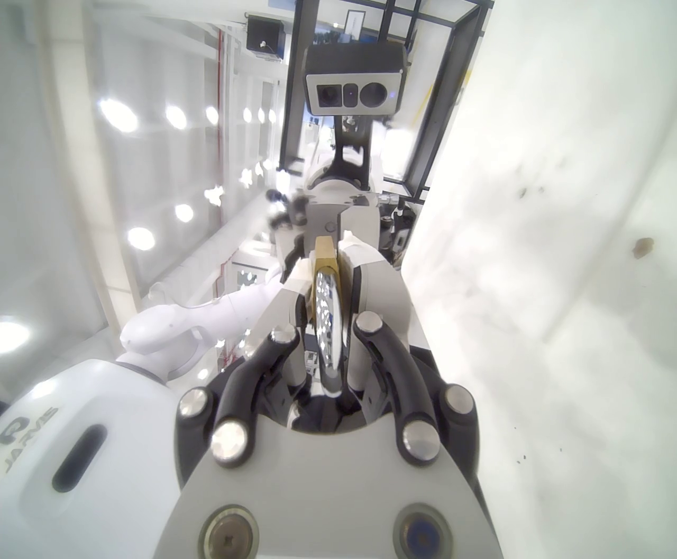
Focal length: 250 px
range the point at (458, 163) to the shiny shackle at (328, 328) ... 43.8 cm
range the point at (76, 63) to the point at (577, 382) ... 405.1 cm
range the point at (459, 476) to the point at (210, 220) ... 583.8 cm
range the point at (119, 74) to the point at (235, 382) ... 433.6 cm
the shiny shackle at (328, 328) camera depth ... 10.0 cm
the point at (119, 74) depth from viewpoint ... 279.2 cm
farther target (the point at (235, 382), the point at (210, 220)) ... the point at (210, 220)
